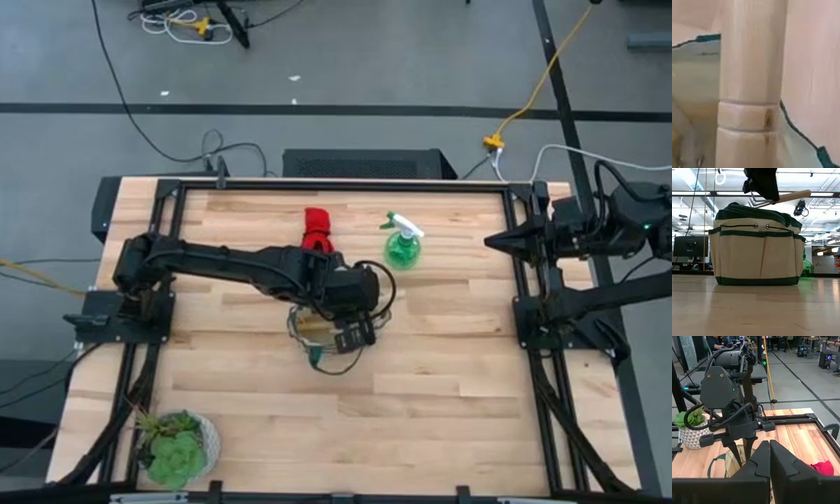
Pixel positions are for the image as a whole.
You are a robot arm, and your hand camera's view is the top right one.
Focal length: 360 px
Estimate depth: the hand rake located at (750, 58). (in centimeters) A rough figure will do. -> 9 cm.
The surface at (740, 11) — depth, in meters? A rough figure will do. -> 0.09 m.
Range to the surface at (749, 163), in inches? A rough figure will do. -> 4 in.
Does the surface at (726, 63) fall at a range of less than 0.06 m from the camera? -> No.
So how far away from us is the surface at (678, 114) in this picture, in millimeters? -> 232 mm.
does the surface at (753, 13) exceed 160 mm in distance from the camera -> No.
